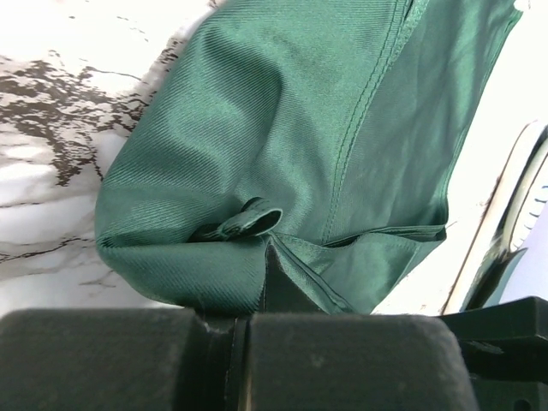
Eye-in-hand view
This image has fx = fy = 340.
Q: Which is the more distant of point (26, 124) and point (193, 169)? Tell me briefly.
A: Between point (193, 169) and point (26, 124), the one that lies farther from the camera is point (193, 169).
Q: Is point (211, 121) less than 60 mm away from where the picture was taken? Return a boolean.
A: False
Q: Distance from camera: which is greater, point (520, 395) or point (107, 19)? Tell me briefly.
A: Comparing point (107, 19) and point (520, 395), the more distant object is point (520, 395).
Q: Which is nearest the camera out of point (376, 161) and point (318, 18)? Tell me briefly.
A: Between point (376, 161) and point (318, 18), the one closer to the camera is point (318, 18).
